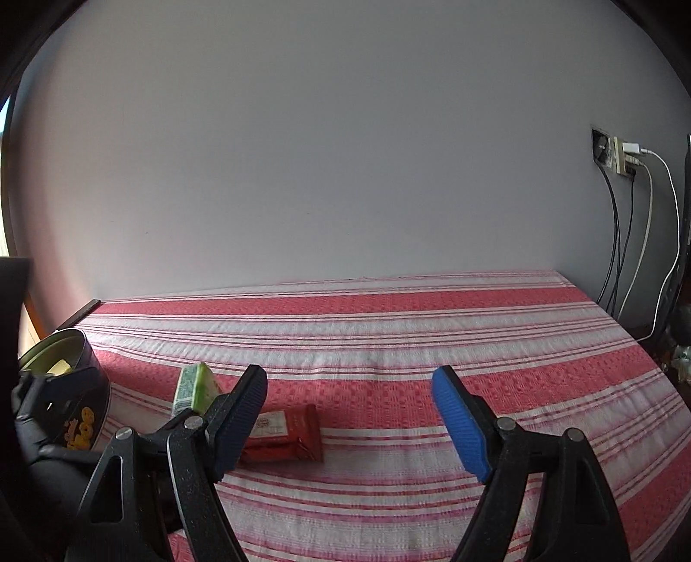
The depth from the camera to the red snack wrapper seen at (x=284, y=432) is 0.161 m.
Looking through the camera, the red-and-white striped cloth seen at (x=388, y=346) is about 0.266 m away.
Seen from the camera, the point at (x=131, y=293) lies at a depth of 0.405 m.
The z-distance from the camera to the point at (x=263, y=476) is 0.146 m.
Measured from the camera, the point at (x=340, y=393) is 0.214 m away.
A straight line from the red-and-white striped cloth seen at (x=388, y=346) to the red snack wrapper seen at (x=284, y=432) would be 0.142 m long.
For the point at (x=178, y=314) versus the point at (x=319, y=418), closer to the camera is the point at (x=319, y=418).
